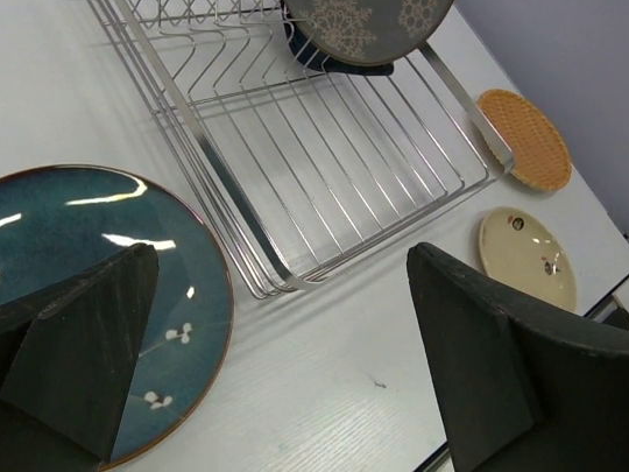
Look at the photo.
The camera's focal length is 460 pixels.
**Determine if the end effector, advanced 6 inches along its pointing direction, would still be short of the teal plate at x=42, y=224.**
No.

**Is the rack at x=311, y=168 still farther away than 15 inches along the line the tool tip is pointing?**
No.

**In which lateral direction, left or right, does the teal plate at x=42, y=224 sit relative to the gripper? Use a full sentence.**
The teal plate at x=42, y=224 lies to the gripper's left.

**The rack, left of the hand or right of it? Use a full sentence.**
Relative to my fingers, the rack is on my right.

